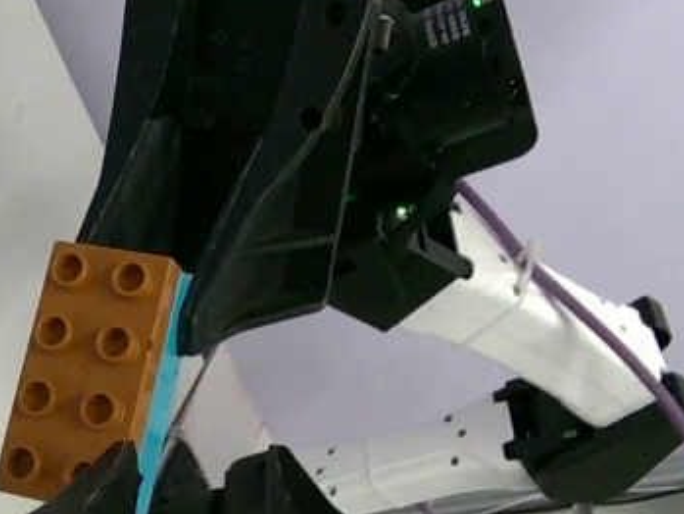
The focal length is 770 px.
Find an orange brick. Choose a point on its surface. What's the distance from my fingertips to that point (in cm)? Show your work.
Where the fingertips would meet: at (197, 455), depth ≈ 14.9 cm
Orange brick: at (106, 301), depth ≈ 18.4 cm
Ahead = object depth - fingertip depth = 18.4 - 14.9 = 3.5 cm
Right of the fingertips ≈ -2.3 cm
Down from the fingertips ≈ -3.3 cm
Straight-line distance = √(ahead² + right² + down²) = √(3.5² + (-2.3)² + (-3.3)²) = 5.3 cm
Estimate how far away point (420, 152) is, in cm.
32.0
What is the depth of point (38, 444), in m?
0.178
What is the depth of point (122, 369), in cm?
18.0
